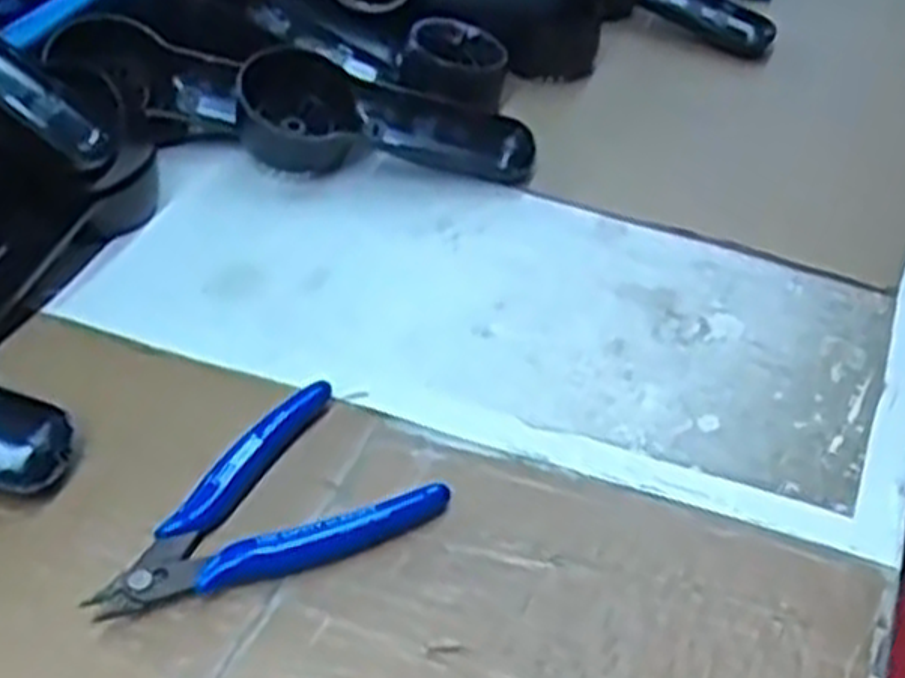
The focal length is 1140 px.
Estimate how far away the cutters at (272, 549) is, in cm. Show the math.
Endpoints: (80, 605), (449, 489)
Real size ≈ 13.7 cm
Size in the image = √((449 − 80)² + (605 − 489)²) = 387 px
Depth = focal length × real size ÷ size in the image = 1140 × 13.7 ÷ 387 = 40.4 cm
